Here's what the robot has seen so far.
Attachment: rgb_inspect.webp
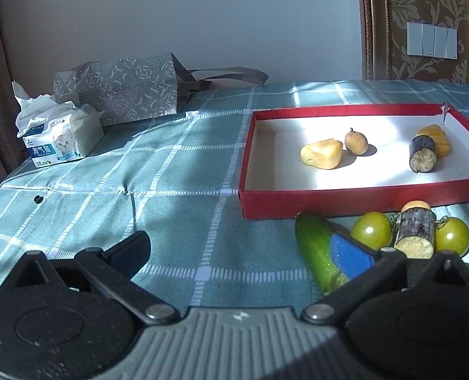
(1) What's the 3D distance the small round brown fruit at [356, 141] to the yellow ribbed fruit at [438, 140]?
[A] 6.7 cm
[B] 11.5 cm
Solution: B
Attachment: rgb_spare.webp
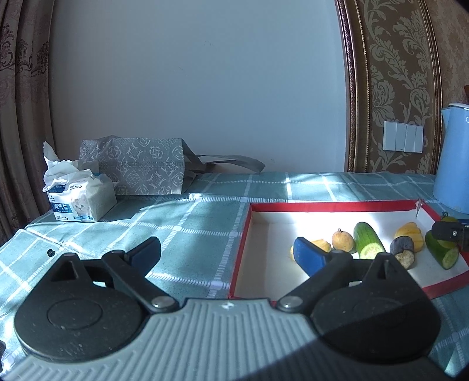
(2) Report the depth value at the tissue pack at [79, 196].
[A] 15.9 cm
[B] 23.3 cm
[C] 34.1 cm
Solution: C
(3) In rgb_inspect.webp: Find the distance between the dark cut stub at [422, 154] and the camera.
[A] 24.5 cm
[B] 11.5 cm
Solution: A
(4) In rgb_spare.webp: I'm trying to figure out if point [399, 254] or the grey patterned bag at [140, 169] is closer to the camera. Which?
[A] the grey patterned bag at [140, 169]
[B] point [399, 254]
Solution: B
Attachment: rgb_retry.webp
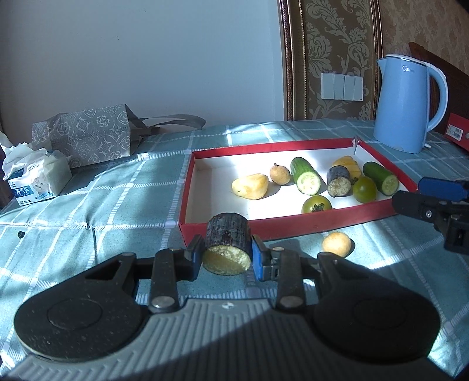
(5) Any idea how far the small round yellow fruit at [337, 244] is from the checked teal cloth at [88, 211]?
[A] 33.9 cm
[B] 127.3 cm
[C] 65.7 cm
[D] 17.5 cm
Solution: A
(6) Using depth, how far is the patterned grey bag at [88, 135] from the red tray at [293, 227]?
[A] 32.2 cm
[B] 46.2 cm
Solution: B
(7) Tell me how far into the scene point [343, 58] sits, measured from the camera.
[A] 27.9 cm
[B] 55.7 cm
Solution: B
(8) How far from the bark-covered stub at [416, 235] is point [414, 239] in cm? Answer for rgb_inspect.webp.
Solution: 0.4 cm.
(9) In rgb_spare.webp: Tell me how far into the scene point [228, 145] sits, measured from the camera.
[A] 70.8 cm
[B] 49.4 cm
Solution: A
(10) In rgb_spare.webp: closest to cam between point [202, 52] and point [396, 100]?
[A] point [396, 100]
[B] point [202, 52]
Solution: A
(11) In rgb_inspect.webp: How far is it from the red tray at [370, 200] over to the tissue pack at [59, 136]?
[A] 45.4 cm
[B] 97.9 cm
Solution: A
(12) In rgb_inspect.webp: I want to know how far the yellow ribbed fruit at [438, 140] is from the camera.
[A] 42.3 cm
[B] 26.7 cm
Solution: B
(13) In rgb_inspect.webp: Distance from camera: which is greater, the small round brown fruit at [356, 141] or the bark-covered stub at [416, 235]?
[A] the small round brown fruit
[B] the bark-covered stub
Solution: A
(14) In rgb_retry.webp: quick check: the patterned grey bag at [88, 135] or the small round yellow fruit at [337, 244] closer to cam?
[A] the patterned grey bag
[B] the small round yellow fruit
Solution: B
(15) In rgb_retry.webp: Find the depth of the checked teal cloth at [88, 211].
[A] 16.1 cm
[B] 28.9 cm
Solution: B
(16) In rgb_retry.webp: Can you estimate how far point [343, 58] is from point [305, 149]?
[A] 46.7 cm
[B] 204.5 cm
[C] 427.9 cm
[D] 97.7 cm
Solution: A
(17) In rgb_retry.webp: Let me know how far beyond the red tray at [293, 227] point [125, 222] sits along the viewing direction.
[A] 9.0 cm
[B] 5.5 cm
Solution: B
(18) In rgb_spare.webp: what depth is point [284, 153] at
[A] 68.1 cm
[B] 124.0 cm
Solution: A
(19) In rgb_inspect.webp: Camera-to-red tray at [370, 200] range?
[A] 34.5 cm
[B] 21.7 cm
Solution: B
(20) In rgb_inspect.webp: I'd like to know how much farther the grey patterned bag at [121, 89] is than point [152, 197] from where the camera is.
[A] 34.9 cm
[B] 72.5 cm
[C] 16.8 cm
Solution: C
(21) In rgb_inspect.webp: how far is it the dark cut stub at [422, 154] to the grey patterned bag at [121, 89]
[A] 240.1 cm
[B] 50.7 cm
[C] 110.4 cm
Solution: B
